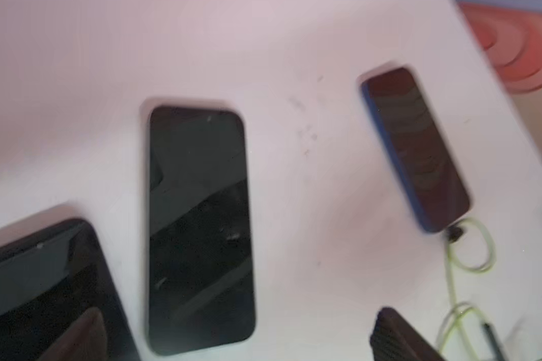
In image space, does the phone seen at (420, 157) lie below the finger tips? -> no
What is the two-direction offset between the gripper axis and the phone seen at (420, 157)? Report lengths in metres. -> 0.176 metres right, 0.075 metres down
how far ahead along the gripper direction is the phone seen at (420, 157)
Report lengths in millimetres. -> 222 millimetres
